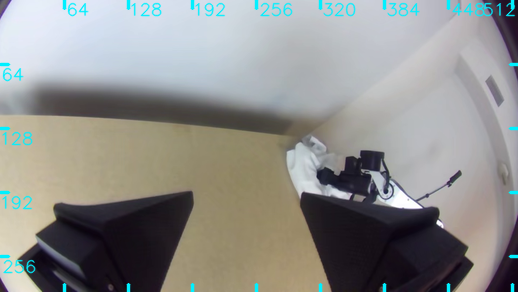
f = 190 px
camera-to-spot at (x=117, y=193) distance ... 26 centimeters
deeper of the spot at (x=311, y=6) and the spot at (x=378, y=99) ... the spot at (x=378, y=99)
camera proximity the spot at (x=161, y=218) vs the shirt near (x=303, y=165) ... the spot at (x=161, y=218)
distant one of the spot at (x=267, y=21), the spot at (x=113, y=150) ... the spot at (x=267, y=21)
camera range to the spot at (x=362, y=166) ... 42 centimeters
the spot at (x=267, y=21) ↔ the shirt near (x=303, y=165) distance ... 41 centimeters
